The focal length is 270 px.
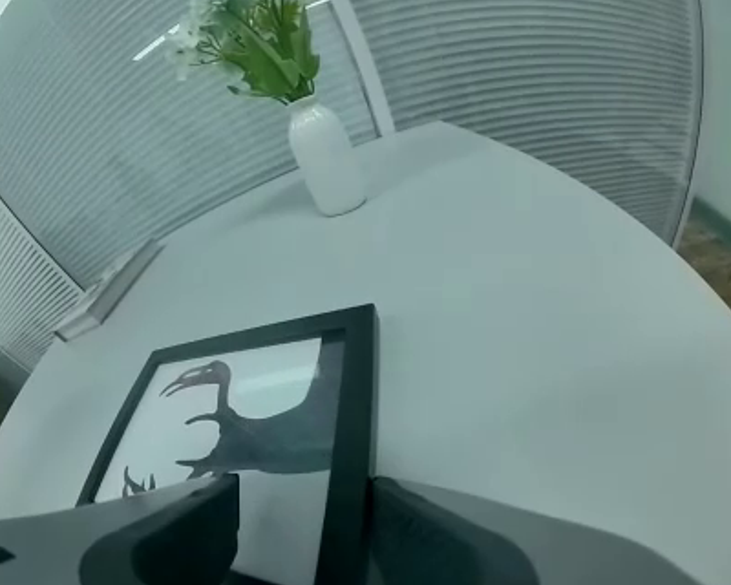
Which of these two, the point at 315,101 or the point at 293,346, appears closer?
the point at 293,346

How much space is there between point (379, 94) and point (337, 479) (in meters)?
0.66

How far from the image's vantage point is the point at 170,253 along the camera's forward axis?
0.47 m

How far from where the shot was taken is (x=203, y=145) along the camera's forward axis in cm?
54.4

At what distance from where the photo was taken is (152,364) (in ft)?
0.61

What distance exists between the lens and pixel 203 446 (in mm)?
106

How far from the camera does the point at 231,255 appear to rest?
34.0 cm

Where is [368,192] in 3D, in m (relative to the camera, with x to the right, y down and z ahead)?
(0.006, -0.124, 0.348)

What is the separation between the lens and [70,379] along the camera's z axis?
240 mm

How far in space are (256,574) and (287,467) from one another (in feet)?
0.16

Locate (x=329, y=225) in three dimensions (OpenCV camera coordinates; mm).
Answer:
(-38, -75, 308)

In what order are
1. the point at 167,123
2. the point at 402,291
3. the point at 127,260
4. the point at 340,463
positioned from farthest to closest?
the point at 167,123, the point at 127,260, the point at 402,291, the point at 340,463

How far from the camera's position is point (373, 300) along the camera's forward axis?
194 mm

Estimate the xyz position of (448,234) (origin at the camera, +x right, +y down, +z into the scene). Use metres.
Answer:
(0.068, -0.047, 0.232)

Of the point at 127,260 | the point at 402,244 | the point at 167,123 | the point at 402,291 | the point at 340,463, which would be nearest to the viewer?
the point at 340,463

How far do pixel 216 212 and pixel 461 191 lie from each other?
20.29 inches

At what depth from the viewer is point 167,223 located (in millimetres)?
627

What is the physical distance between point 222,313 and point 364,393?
179mm

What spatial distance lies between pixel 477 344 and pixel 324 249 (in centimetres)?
17.2

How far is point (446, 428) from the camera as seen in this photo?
0.12 m

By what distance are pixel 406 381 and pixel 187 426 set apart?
12.1 cm

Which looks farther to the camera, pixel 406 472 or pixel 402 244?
pixel 402 244

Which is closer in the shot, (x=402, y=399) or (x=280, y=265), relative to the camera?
(x=402, y=399)
